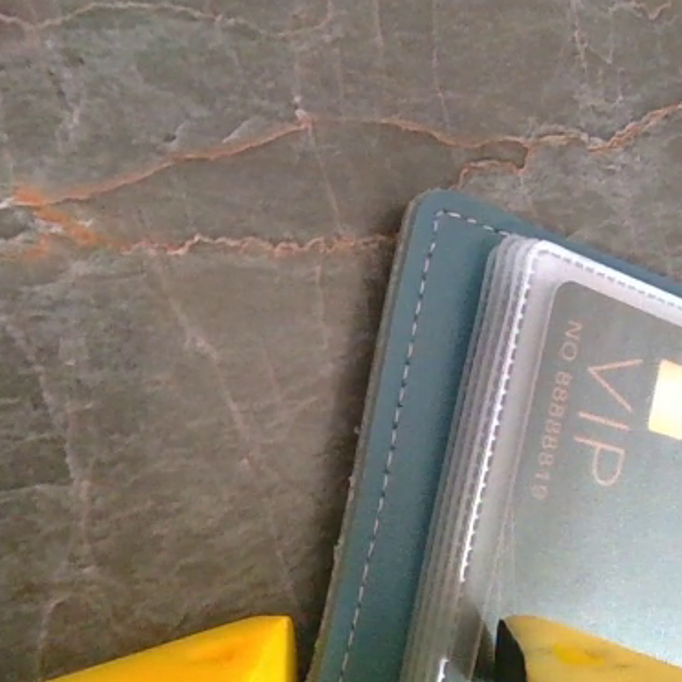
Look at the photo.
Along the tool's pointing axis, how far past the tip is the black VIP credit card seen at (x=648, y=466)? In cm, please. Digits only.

2.2

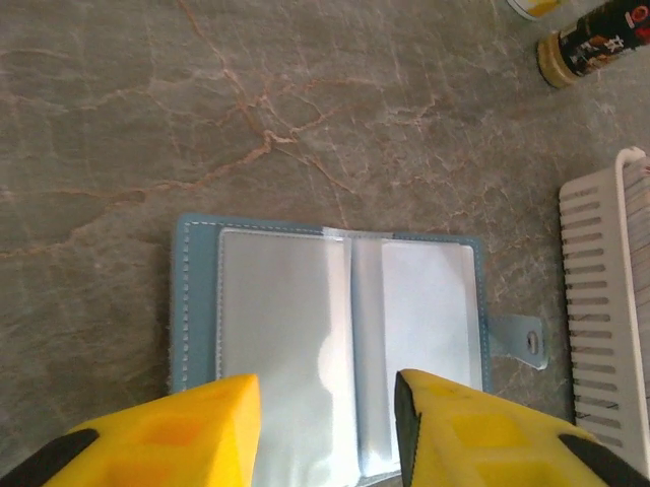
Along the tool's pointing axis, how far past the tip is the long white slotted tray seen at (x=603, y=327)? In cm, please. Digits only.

11.7

